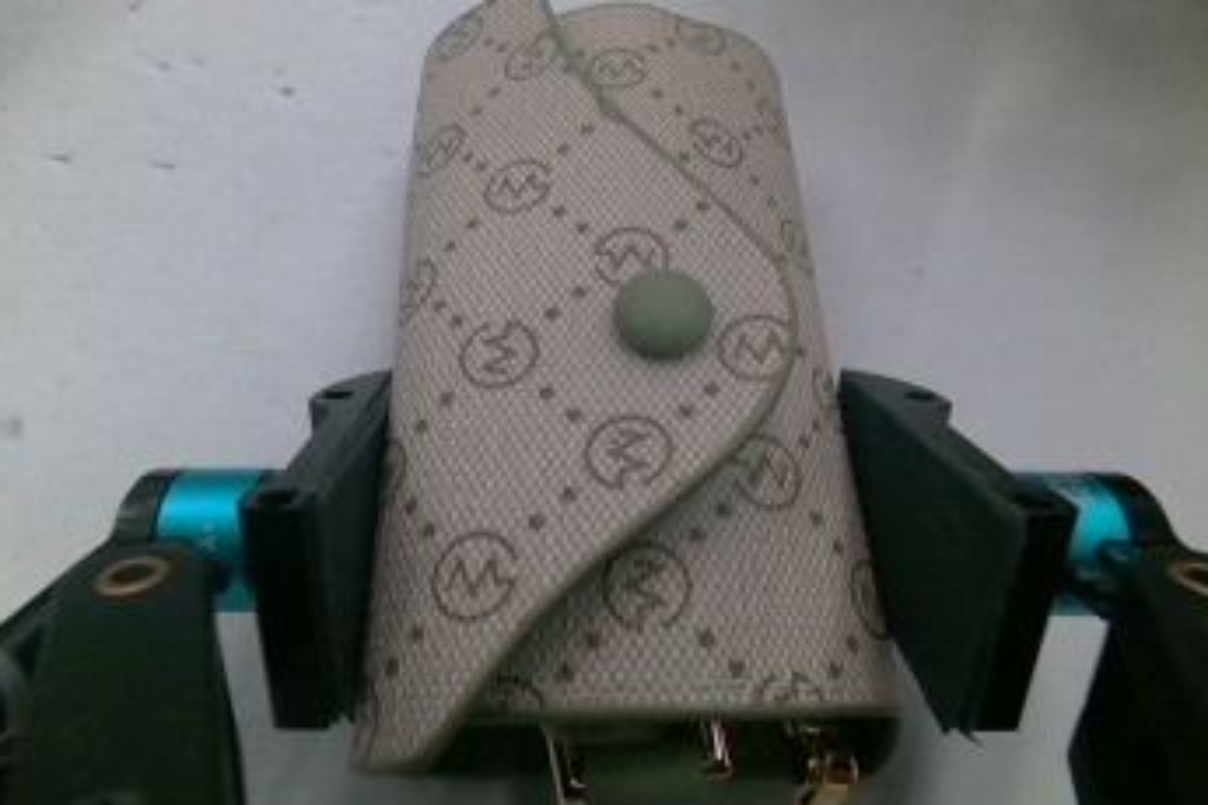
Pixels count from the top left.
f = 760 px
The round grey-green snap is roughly 10 mm across.
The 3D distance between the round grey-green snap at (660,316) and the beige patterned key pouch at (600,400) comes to 11 mm.
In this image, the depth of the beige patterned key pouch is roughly 79 mm.
